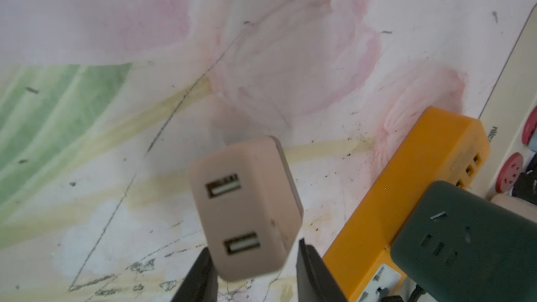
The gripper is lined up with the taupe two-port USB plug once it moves 0.01 metres left and 0.04 metres up.
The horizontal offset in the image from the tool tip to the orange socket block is 0.13 metres right.
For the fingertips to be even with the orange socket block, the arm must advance 0.08 metres.
